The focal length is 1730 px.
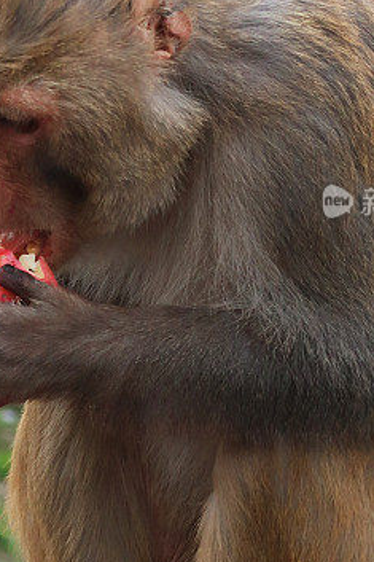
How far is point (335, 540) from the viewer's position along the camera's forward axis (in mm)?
3090

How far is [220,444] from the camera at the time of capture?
3131mm

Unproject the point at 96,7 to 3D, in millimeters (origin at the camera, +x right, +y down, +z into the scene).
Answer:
(-161, -487, 3054)

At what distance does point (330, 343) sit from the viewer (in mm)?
3060

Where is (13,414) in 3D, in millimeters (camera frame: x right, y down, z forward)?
(-779, 600, 7771)

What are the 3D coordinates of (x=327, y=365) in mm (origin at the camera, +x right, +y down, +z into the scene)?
(245, 148, 3044)

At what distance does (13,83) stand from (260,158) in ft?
1.51

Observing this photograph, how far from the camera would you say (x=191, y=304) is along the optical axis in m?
3.18

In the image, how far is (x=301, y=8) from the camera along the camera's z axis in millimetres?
3194

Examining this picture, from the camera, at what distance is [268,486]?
3.06 metres

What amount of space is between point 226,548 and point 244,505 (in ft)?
0.30

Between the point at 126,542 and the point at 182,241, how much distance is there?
2.20 feet

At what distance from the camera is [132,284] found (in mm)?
3327

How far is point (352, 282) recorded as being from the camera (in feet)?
10.1

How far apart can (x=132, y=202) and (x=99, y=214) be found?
65 mm

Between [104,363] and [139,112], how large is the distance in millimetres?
449

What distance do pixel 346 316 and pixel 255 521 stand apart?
0.39 m

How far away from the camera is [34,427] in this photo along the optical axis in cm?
350
